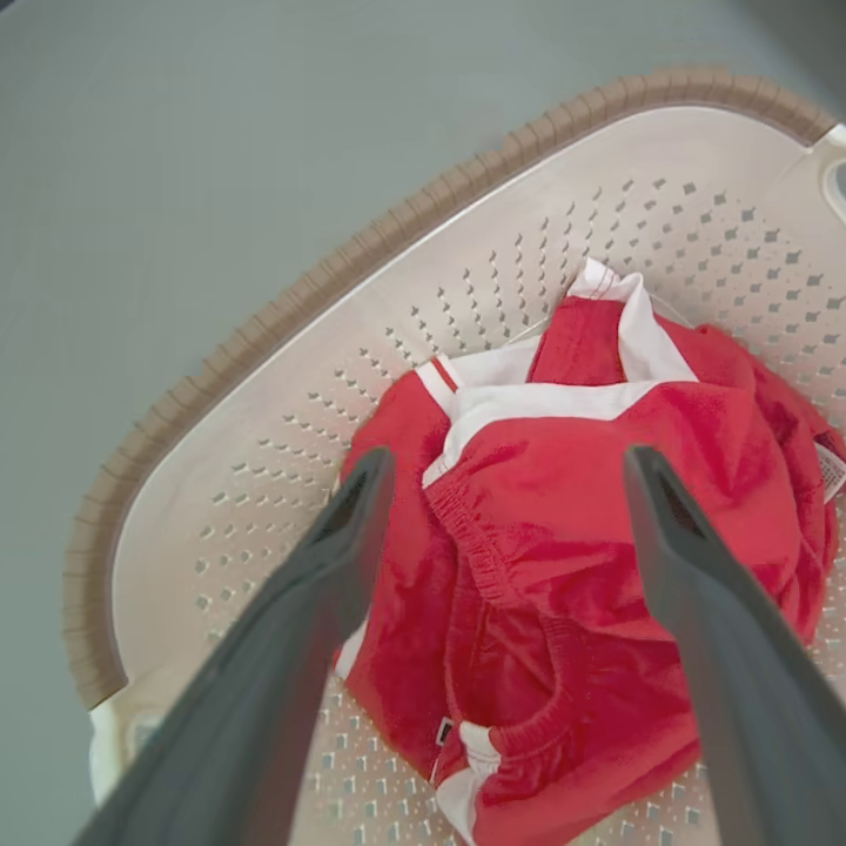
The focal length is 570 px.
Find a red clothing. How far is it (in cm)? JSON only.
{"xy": [516, 648], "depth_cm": 20.2}
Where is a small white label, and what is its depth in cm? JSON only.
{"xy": [834, 468], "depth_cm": 24.4}
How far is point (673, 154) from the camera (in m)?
0.189
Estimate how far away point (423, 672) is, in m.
0.220
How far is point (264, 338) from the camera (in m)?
0.163
